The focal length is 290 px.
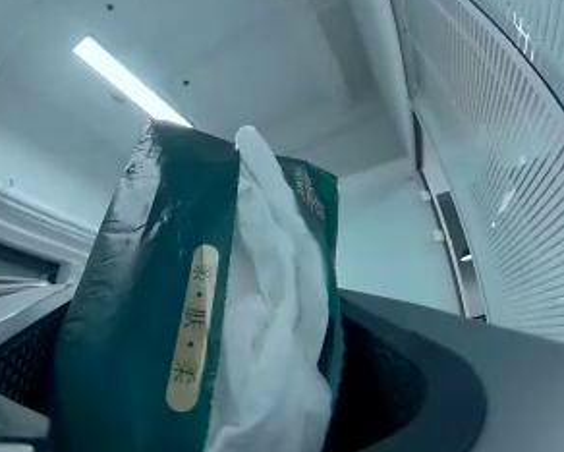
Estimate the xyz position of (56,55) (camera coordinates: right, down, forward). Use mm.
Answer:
(-1927, -1439, 1737)

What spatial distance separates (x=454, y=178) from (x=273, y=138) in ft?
7.54

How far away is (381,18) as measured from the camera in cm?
134.5

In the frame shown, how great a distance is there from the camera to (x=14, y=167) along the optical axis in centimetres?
189.6

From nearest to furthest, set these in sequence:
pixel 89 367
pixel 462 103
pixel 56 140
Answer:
pixel 89 367
pixel 462 103
pixel 56 140

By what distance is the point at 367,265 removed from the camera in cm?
248.6

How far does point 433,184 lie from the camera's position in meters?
2.50

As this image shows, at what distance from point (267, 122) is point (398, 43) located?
2.16 metres

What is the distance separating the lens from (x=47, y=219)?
205.6cm

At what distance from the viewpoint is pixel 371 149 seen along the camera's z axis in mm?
2866

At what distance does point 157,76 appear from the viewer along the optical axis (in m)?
2.31

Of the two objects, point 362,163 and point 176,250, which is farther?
point 362,163

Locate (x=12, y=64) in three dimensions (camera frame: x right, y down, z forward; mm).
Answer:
(-2411, -1373, 1627)

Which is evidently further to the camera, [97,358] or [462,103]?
[462,103]

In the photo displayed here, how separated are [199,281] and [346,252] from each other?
101.05 inches

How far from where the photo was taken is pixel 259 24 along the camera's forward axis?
2038 mm

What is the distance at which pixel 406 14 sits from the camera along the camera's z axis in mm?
1097

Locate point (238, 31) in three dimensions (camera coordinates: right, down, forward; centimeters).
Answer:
(-29.0, -159.5, 206.3)

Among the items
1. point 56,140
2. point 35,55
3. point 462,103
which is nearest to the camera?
point 462,103

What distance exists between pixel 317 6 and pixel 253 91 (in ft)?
3.52

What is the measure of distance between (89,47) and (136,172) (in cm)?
203.9

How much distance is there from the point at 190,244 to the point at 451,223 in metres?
3.18
